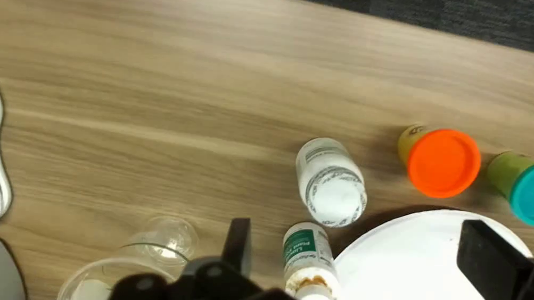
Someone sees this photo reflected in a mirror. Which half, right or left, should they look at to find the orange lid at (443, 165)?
left

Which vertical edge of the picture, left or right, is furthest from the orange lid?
left

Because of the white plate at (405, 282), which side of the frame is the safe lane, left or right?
left

